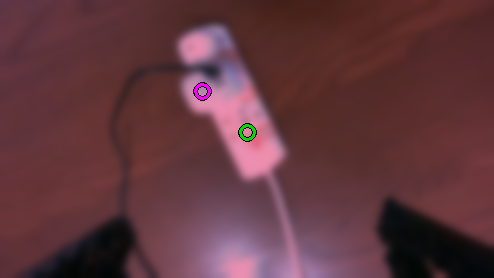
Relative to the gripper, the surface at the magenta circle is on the left.
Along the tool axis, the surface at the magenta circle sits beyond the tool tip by 22 cm.
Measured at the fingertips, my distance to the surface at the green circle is 23 cm.
